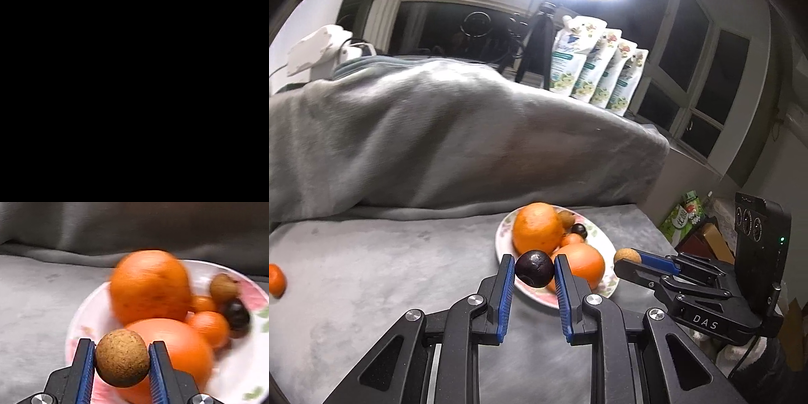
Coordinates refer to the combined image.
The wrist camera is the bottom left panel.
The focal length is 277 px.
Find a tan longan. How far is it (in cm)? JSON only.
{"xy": [122, 358], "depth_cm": 10.7}
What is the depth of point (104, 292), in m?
0.270
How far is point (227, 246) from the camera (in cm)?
28.8
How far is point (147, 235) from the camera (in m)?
0.312
